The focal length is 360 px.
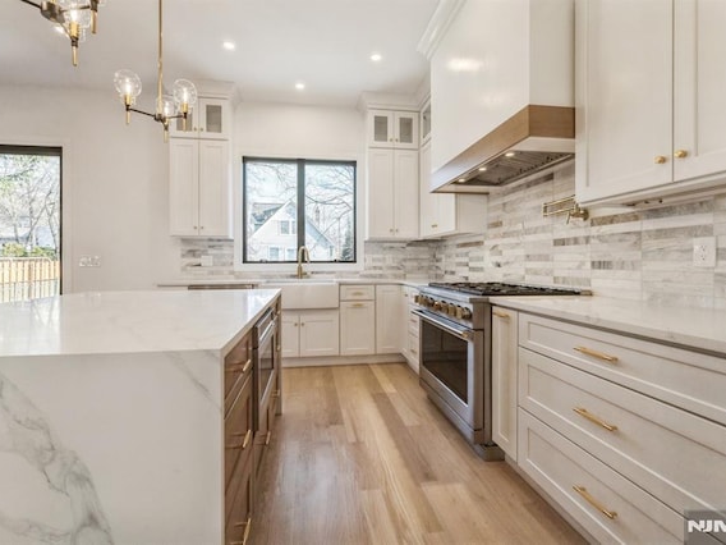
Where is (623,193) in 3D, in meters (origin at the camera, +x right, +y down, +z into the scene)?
(1.09, -0.33, 1.52)

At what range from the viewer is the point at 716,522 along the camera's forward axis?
930mm

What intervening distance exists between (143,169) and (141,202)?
37 cm

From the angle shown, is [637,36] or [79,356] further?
[637,36]

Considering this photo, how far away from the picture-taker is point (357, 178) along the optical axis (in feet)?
14.4

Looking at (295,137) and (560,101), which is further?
(295,137)

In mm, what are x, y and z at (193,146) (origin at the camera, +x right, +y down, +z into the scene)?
(-1786, -1323, 3710)

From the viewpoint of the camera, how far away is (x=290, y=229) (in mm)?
4296

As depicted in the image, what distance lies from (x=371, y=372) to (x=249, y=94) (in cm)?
329

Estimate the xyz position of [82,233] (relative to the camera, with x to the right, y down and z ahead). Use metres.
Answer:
(-3.09, -0.43, 3.86)

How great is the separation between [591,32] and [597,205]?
2.56 feet

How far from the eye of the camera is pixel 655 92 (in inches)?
53.1

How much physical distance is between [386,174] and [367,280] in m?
1.23

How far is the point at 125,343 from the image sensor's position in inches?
34.6

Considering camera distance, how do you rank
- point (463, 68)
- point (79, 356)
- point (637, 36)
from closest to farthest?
point (79, 356), point (637, 36), point (463, 68)

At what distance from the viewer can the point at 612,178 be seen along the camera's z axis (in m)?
1.56

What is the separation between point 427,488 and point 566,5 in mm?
2431

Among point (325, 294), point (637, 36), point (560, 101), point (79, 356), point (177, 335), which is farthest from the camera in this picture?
point (325, 294)

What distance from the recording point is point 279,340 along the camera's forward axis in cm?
246

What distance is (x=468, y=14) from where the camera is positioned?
7.41 ft

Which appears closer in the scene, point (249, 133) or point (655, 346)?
point (655, 346)

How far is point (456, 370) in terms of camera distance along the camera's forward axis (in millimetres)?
2240

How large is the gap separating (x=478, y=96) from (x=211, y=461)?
229 centimetres
